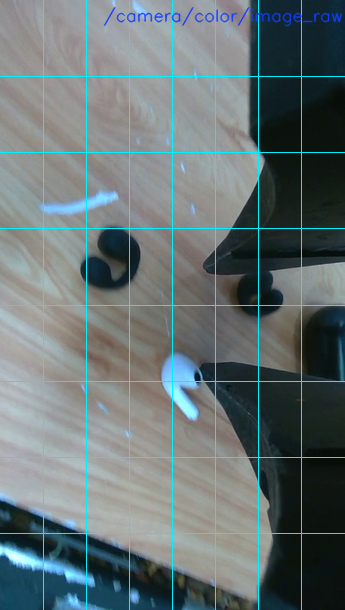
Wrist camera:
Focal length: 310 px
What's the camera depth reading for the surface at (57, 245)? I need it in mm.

Close to 125 mm.

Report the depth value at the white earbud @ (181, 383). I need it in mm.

Looks like 143 mm.

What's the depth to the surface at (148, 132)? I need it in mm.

It's about 148 mm away.

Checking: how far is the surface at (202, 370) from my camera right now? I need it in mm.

Maybe 146 mm.

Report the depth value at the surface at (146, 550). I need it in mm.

The camera is 131 mm from the surface at (146, 550).

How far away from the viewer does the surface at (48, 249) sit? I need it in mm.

It's about 123 mm away.

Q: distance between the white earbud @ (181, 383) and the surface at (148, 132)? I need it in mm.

My estimate is 120 mm.

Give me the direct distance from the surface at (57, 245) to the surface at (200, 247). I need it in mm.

Approximately 68 mm.

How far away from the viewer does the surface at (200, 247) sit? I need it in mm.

Somewhere near 155 mm.

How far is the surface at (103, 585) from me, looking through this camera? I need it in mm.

Depth: 123 mm.

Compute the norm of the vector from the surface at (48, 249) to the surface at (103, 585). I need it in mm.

It comes to 137 mm.

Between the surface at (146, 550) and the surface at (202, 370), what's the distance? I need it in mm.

Roughly 80 mm.

